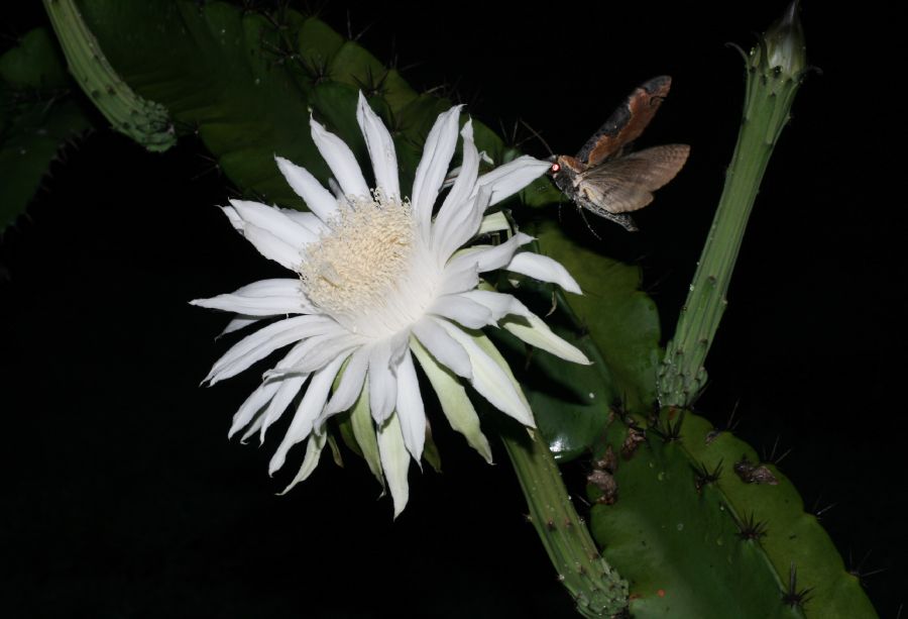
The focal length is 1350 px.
The white flower has a width of 14.9 centimetres.
The physical length of the flower center comes to roughly 5.1 centimetres.
